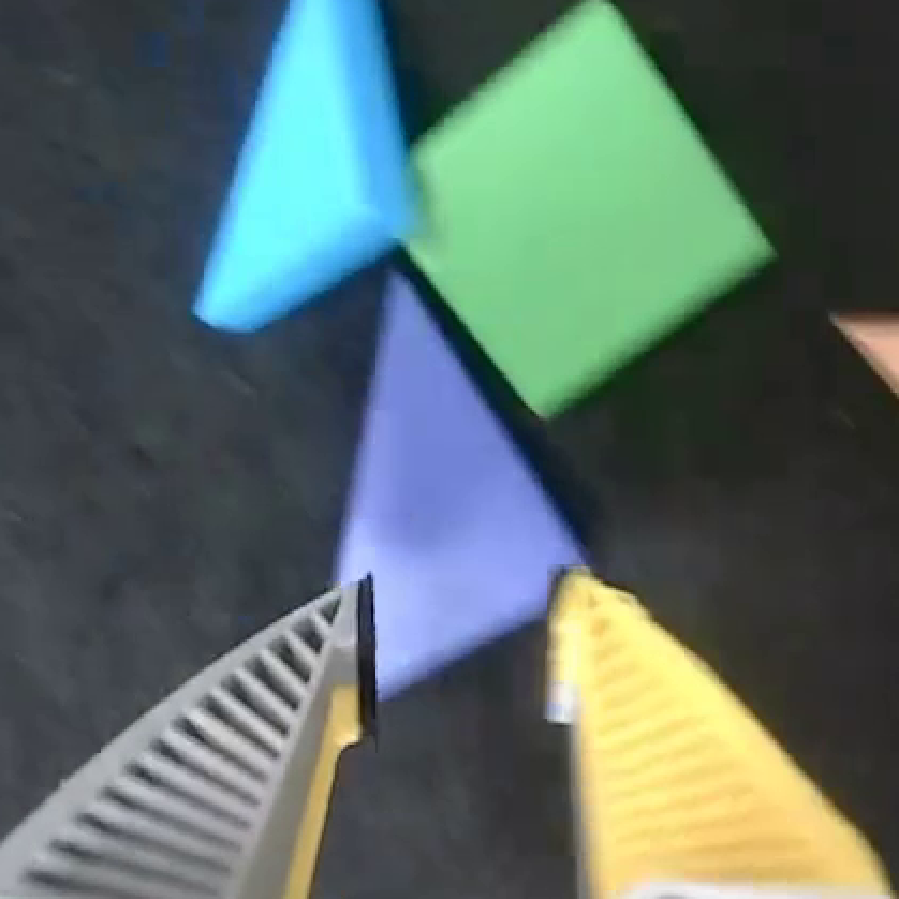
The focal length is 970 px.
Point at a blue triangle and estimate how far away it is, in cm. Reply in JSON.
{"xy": [305, 159], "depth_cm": 11.4}
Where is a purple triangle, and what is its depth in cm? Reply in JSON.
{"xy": [445, 500], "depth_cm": 13.3}
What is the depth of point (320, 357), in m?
0.138
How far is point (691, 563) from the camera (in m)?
0.145
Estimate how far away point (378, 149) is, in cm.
11.4
